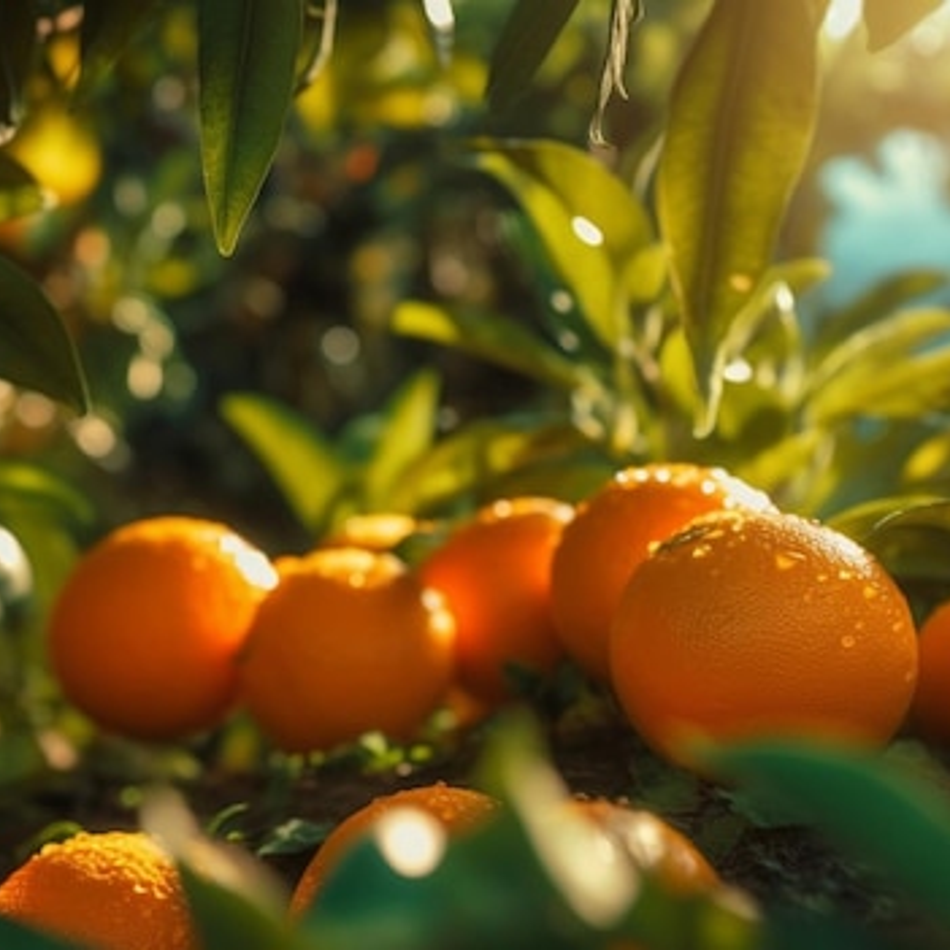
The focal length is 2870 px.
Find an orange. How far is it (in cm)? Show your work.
Location: (761, 637)
Edges: (610, 634), (913, 640)
Apparent size = sqrt((913 - 610)^2 + (640 - 634)^2) = 303 px
True size: about 7.7 cm
Depth = focal length * true size / apparent size = 2870 * 7.7 / 303 = 72.9 cm
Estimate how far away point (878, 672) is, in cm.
73.2
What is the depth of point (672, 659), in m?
0.733
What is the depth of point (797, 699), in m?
0.724
